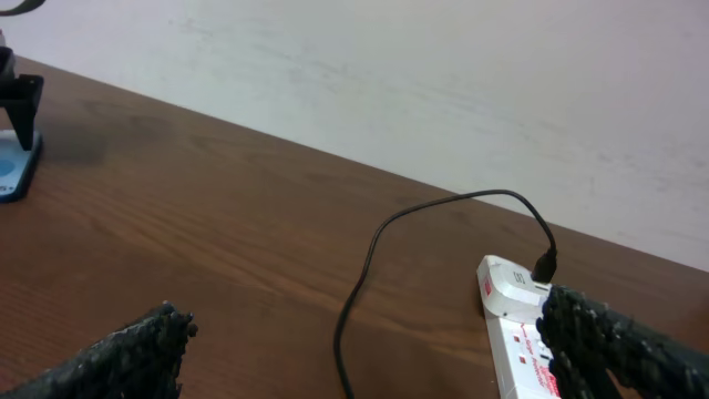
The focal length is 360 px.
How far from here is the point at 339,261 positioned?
1.259 ft

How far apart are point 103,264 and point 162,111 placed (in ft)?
1.271

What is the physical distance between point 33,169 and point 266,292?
0.305 m

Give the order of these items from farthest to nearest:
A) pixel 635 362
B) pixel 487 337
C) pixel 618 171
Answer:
1. pixel 618 171
2. pixel 487 337
3. pixel 635 362

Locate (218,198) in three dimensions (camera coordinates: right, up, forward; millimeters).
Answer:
(-159, -2, 432)

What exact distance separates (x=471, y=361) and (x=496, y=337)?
0.034 metres

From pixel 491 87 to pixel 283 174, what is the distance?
337 millimetres

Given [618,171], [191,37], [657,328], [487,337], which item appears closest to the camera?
[487,337]

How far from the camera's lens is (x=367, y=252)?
1.341 feet

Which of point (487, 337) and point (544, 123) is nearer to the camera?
point (487, 337)

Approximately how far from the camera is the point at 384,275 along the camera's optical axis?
1.251ft

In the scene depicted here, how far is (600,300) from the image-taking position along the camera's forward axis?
0.431 meters

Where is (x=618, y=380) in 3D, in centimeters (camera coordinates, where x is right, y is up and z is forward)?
(4.8, -3.3, 6.3)

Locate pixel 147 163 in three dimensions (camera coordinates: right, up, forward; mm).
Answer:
(-263, 44, 462)

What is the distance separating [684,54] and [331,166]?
502 mm

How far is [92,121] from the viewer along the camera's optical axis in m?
0.525

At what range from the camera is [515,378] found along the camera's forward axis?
0.276 m

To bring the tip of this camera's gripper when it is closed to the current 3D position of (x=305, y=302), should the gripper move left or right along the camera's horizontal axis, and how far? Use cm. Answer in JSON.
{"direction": "left", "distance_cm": 4.1}

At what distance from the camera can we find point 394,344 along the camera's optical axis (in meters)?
0.307

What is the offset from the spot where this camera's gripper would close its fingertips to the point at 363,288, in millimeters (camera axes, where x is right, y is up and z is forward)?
(13, -55, 262)

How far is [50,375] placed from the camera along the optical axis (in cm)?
6.3

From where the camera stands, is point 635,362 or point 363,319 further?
point 363,319

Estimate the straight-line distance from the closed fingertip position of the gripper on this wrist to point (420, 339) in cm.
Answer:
24.9

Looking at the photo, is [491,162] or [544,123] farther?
[491,162]

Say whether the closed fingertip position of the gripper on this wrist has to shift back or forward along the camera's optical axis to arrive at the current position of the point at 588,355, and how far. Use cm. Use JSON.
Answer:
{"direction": "back", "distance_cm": 2.3}

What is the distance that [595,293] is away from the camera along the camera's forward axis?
0.443 meters

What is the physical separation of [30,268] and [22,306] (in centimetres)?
4.2
